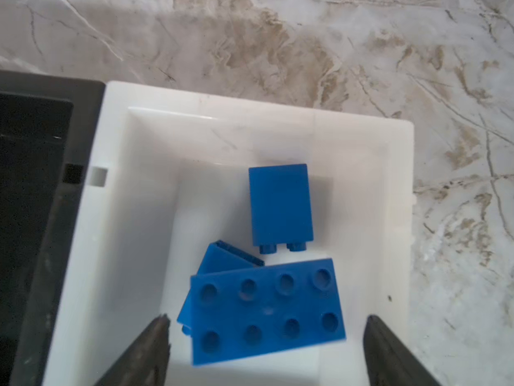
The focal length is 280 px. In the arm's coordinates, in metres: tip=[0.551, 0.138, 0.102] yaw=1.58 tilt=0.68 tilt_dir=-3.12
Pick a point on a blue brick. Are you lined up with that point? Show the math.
Blue brick: at (224, 258)
Going straight down, the gripper lands at: (264, 322)
Error right in the picture: about -0.020 m
Error up in the picture: about 0.021 m
Picture right, in the arm's axes = (cos(yaw), sin(yaw)) = (cos(1.58), sin(1.58)) = (-0.009, 1.000)
Picture up, in the arm's axes = (-sin(yaw), cos(yaw)) = (-1.000, -0.009)
Move = error right * picture right + error up * picture up = -0.020 * (-0.009, 1.000) + 0.021 * (-1.000, -0.009) = (-0.021, -0.020) m
Goal = tip + move = (0.551, 0.138) + (-0.021, -0.020) = (0.530, 0.118) m
Distance to move = sqrt((-0.021)^2 + (-0.020)^2) = 0.029 m
Lined up (within 0.02 m)? 0.029 >= 0.02, so no
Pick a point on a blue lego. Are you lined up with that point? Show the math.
Blue lego: at (268, 309)
Going straight down, the gripper lands at: (264, 322)
Error right in the picture: about 0.001 m
Error up in the picture: about 0.005 m
Picture right, in the arm's axes = (cos(yaw), sin(yaw)) = (cos(1.58), sin(1.58)) = (-0.009, 1.000)
Picture up, in the arm's axes = (-sin(yaw), cos(yaw)) = (-1.000, -0.009)
Move = error right * picture right + error up * picture up = 0.001 * (-0.009, 1.000) + 0.005 * (-1.000, -0.009) = (-0.005, 0.001) m
Goal = tip + move = (0.551, 0.138) + (-0.005, 0.001) = (0.546, 0.139) m
Distance to move = sqrt((-0.005)^2 + 0.001^2) = 0.005 m
Lined up (within 0.02 m)? 0.005 < 0.02, so yes
